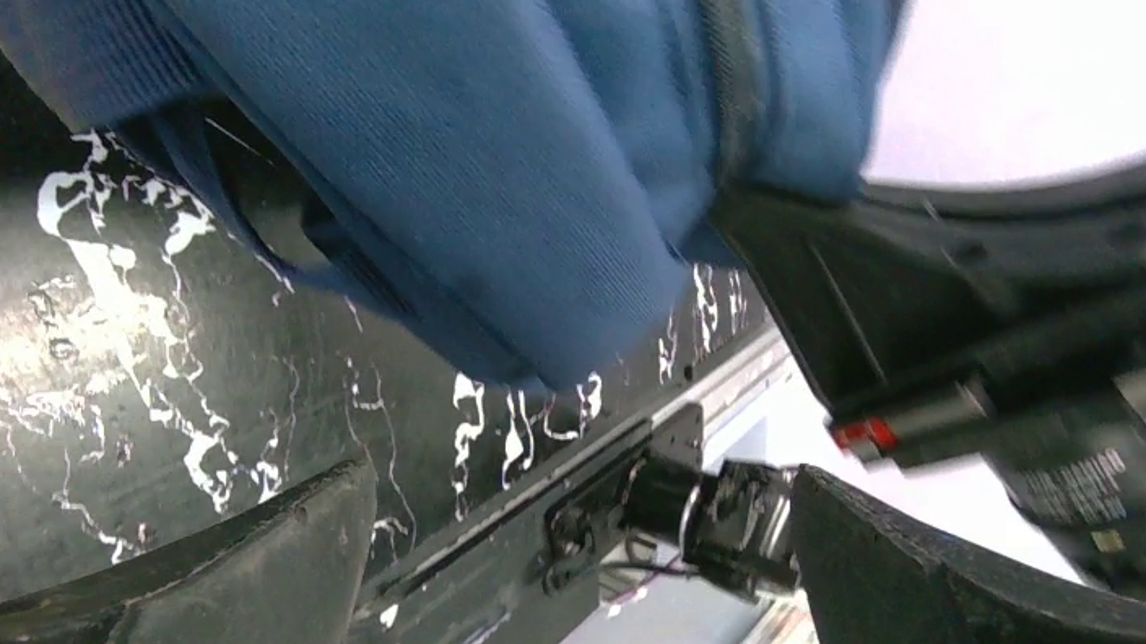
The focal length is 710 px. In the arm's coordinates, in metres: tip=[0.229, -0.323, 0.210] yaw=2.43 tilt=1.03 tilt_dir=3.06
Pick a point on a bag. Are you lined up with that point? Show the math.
Bag: pixel (509, 256)
Going straight down, the gripper lands at: (165, 340)
Offset right in the picture ≈ -0.019 m, ignoring height (the point only appears right of the landing spot because of the viewpoint)
Offset up in the picture ≈ 0.050 m
Picture right, in the arm's axes = (cos(yaw), sin(yaw)) = (cos(2.43), sin(2.43)) = (-0.757, 0.653)
Picture up, in the arm's axes = (-sin(yaw), cos(yaw)) = (-0.653, -0.757)
Move = offset right × picture right + offset up × picture up = -0.019 × (-0.757, 0.653) + 0.050 × (-0.653, -0.757) = (-0.018, -0.050) m
New position = tip + move = (0.229, -0.323) + (-0.018, -0.050) = (0.211, -0.373) m
Distance to move = √((-0.018)² + (-0.050)²) = 0.053 m
Lined up (within 0.02 m)? 0.053 ≥ 0.02, so no
